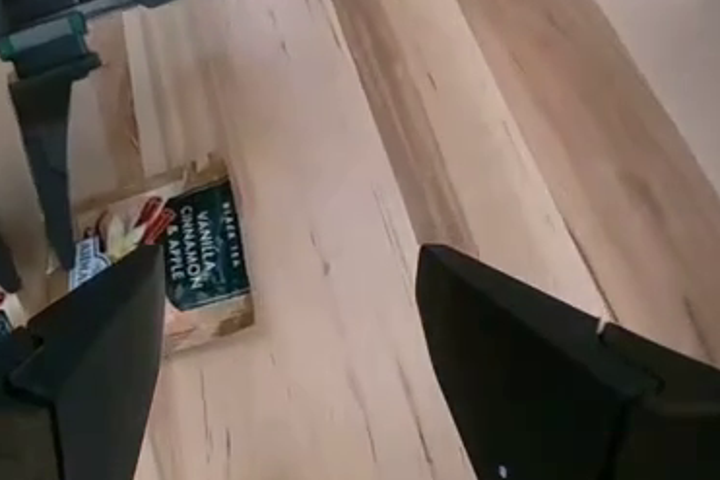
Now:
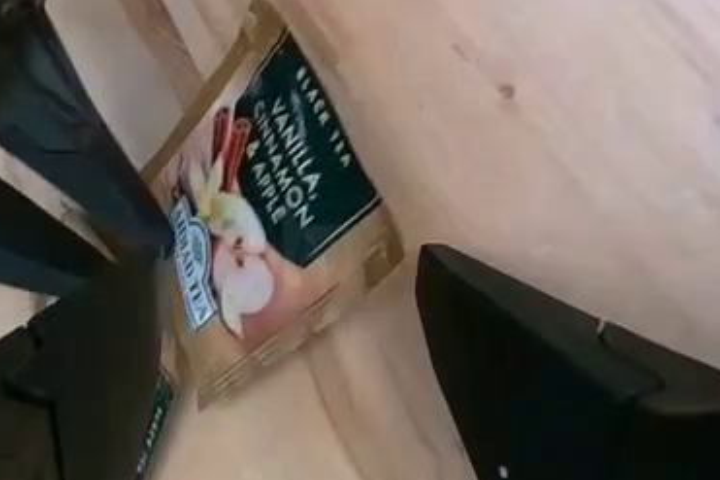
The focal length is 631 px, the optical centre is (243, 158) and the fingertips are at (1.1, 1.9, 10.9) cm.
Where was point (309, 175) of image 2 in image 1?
[208, 261]
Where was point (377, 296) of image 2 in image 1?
[218, 343]
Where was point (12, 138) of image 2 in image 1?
[35, 145]
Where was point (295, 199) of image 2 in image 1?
[194, 271]
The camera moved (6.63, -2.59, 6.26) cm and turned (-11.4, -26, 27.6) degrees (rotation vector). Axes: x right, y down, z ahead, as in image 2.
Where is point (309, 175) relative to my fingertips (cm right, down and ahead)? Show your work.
In image 1: (208, 261)
Lens distortion: small
Without the rotation = (208, 261) rotated by (11.4, 26, -27.6) degrees = (523, 73)
Shift in x = 523 − 309 = 214 px
Pixels from centre = 523 − 243 = 280 px
Depth = (focal length × move right − pixels from centre × move ahead) / shift = (631 × 6.63 − 280 × 6.26) / 214 = (4183.53 − 1752.8) / 214 = 2430.73 / 214 = 11.4 cm
Right of the camera = (x − centre x) × depth / focal length = (309 − 243) × 11.4 / 631 = 1.2 cm
Down from the camera = (y − centre y) × depth / focal length = (175 − 158) × 11.4 / 631 = 0.3 cm
Offset = (right, down, depth) − fingertips = (1.2, 0.3, 11.4) − (1.1, 1.9, 10.9) = (0.1, -1.6, 0.5) cm
Is that point where the fingertips would close? maybe
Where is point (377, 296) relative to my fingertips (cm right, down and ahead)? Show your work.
In image 1: (218, 343)
Lens distortion: small
Without the rotation = (218, 343) rotated by (11.4, 26, -27.6) degrees = (574, 146)
Shift in x = 574 − 377 = 197 px
Pixels from centre = 574 − 243 = 331 px
Depth = (focal length × move right − pixels from centre × move ahead) / shift = (631 × 6.63 − 331 × 6.26) / 197 = (4183.53 − 2072.06) / 197 = 2111.47 / 197 = 10.7 cm
Right of the camera = (x − centre x) × depth / focal length = (377 − 243) × 10.7 / 631 = 2.3 cm
Down from the camera = (y − centre y) × depth / focal length = (296 − 158) × 10.7 / 631 = 2.3 cm
Offset = (right, down, depth) − fingertips = (2.3, 2.3, 10.7) − (1.1, 1.9, 10.9) = (1.2, 0.4, -0.2) cm
Is that point where the fingertips would close? yes
